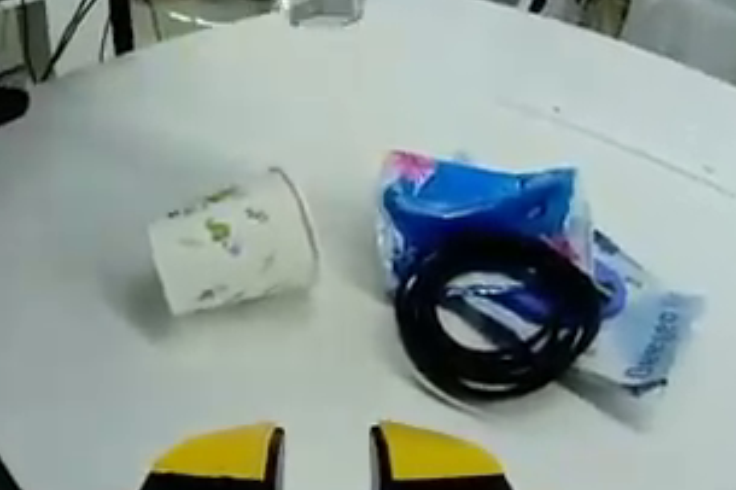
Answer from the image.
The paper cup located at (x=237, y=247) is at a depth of 253 mm.
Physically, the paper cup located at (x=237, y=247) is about 81 mm in length.
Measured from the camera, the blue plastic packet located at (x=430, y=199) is 314 mm away.
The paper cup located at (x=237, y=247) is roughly 57 mm across.
